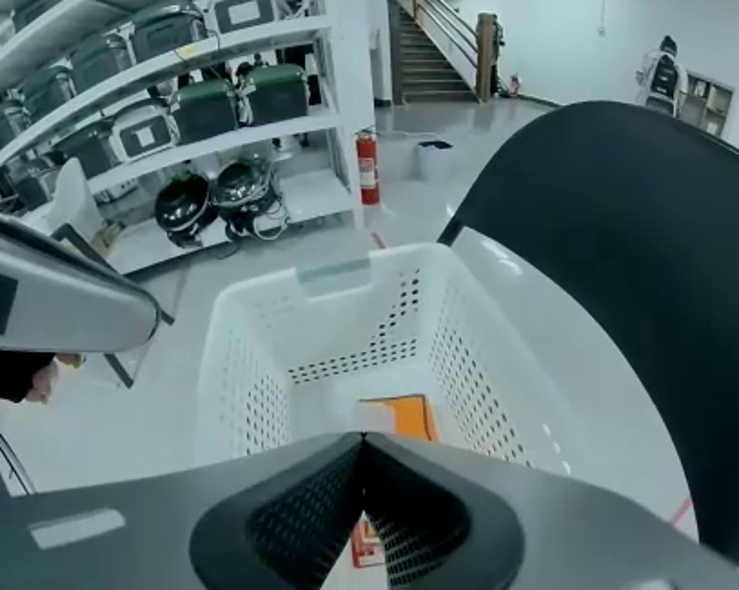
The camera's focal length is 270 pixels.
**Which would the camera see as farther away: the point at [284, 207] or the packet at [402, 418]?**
point at [284, 207]

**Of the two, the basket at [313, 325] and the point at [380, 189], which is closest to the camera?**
basket at [313, 325]

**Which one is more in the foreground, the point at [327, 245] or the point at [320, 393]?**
point at [320, 393]

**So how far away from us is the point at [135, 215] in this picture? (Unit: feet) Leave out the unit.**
5.4

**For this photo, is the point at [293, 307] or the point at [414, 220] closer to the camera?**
point at [293, 307]

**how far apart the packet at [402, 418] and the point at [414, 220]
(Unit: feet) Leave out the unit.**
4.5

